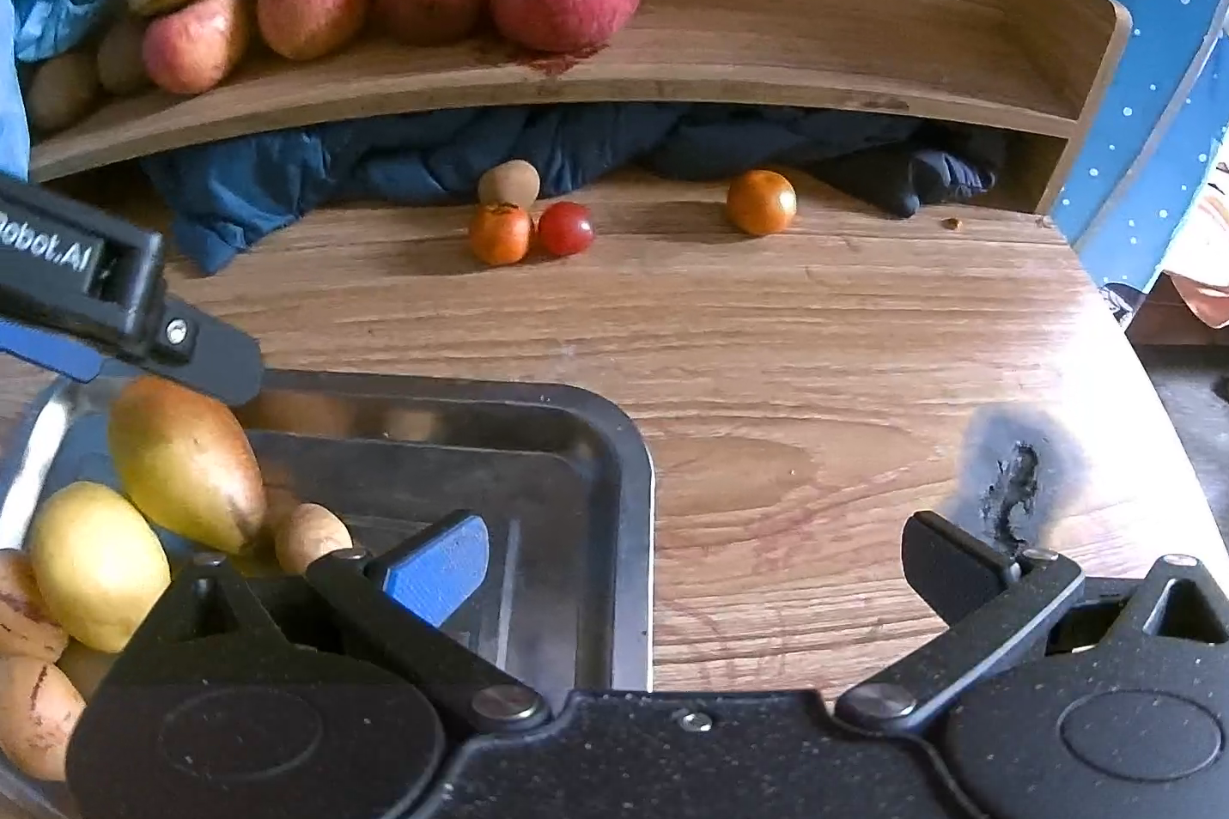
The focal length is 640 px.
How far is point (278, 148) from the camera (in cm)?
26.0
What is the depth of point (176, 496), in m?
0.15
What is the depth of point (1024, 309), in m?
0.29
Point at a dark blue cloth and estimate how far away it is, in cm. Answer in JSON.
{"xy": [236, 191], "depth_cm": 26.1}
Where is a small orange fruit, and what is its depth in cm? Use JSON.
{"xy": [761, 203], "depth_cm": 28.8}
